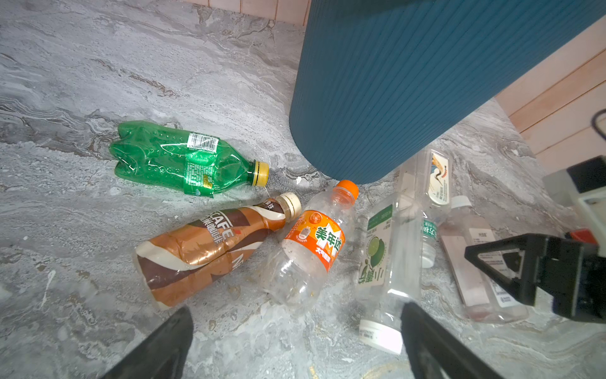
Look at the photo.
The side of the image the orange-label bottle at (316, 232) must move toward to reach the crushed green bottle at (190, 162) is the left.
To align with the gripper, the brown bottle at (190, 255) must be shifted in the image frame to the right.
The orange-label bottle at (316, 232) is the target; the vertical direction the crushed green bottle at (190, 162) needs to travel in the image is down.
Considering only the image's vertical axis, the way the crushed green bottle at (190, 162) lies from the brown bottle at (190, 255) is up.
